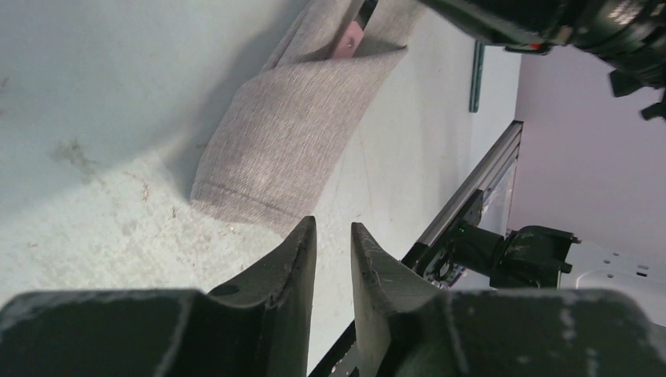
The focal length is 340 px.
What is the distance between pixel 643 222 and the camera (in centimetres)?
61.2

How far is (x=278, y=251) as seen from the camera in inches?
4.11

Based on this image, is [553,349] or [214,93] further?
[214,93]

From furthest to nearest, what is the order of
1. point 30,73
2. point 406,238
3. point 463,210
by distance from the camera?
point 463,210, point 406,238, point 30,73

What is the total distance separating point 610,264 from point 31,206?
0.494 metres

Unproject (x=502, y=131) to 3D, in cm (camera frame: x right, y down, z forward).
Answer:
(28.6, -10.0, 57.3)

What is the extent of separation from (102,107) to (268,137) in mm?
72

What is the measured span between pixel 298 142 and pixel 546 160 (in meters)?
0.652

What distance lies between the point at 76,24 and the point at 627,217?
82.2 cm

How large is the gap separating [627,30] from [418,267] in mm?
313

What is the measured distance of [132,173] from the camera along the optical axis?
15.4 centimetres

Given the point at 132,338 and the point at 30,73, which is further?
the point at 30,73

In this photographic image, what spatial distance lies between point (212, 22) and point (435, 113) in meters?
0.266

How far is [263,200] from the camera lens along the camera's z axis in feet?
0.586

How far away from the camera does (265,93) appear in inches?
6.81

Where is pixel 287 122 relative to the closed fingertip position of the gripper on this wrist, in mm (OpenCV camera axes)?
(-24, -54, 31)

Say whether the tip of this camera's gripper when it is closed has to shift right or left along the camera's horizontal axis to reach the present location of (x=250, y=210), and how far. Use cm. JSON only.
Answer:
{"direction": "left", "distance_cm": 4.2}

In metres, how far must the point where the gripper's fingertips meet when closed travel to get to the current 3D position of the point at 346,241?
0.155

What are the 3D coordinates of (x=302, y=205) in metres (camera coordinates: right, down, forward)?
(-0.019, 0.009, 0.204)

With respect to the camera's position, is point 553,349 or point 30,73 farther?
point 30,73

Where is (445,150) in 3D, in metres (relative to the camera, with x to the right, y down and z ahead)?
(0.137, -0.049, 0.417)

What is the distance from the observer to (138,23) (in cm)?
14.0

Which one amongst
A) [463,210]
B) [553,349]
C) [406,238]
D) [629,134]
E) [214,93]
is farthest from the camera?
[629,134]

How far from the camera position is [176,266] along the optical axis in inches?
7.18

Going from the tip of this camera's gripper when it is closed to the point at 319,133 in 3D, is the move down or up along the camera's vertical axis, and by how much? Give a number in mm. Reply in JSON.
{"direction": "up", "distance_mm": 51}

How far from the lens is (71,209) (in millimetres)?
140

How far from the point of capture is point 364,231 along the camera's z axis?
12.8cm
